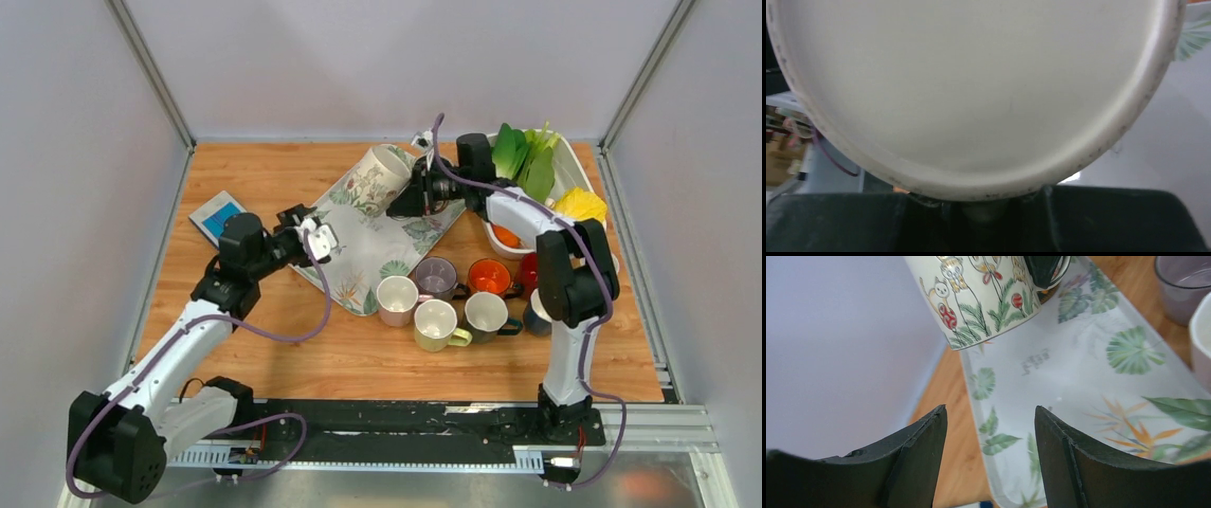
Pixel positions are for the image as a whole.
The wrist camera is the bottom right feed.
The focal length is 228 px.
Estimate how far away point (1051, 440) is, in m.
0.11
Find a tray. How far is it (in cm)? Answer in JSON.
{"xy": [1081, 377], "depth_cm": 33.6}
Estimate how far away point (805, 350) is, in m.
0.43
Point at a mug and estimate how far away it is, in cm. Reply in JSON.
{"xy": [986, 292], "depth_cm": 17.7}
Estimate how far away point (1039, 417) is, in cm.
13.6
